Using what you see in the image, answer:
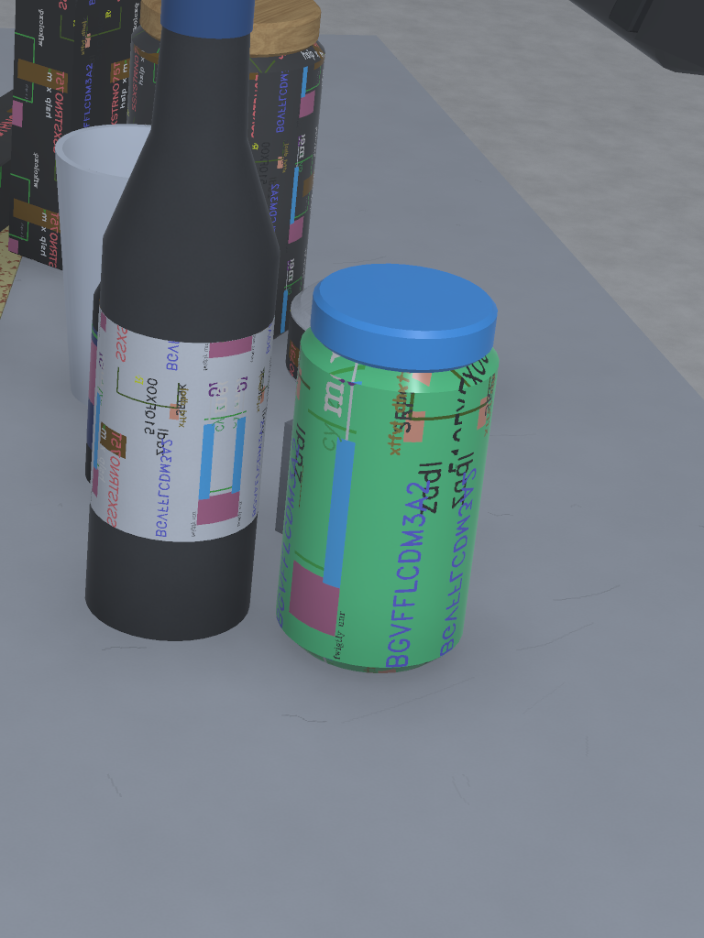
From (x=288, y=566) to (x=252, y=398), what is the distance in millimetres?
62

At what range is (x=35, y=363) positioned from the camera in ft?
3.335

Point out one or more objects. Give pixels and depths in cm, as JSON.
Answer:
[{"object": "jar", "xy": [387, 466], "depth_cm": 76.7}]

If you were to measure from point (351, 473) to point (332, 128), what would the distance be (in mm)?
611

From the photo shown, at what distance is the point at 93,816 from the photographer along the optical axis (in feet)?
2.356

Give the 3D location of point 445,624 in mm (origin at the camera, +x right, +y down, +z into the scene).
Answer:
(33, 54, 807)

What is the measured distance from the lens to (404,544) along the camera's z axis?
0.781m

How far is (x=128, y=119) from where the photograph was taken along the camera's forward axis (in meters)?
1.027

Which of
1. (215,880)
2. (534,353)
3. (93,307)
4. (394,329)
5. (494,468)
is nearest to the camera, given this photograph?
(215,880)

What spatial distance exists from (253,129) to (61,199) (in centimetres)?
9.9

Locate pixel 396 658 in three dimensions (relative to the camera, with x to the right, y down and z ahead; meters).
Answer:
(0.015, 0.066, 0.802)

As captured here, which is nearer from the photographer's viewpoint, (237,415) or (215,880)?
(215,880)

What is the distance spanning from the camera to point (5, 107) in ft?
3.962

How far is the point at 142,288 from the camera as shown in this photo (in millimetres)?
760

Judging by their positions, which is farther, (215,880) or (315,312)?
(315,312)

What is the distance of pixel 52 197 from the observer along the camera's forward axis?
43.21 inches

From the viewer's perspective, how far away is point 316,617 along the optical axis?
2.627ft

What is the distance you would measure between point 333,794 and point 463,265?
48.2cm
